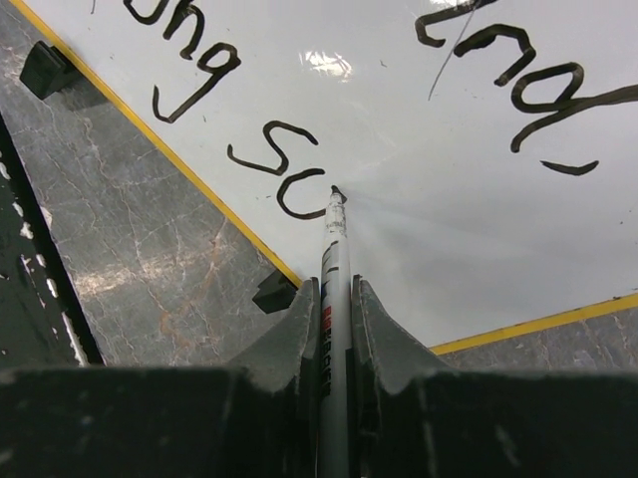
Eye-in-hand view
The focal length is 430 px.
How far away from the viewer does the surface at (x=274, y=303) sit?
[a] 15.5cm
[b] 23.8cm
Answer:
[b] 23.8cm
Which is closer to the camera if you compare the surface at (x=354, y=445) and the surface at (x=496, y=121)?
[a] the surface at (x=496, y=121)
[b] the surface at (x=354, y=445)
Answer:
[b] the surface at (x=354, y=445)
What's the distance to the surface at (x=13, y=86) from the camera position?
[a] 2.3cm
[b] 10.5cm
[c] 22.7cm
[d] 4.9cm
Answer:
[c] 22.7cm
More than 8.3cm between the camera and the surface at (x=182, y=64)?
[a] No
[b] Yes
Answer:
[b] Yes
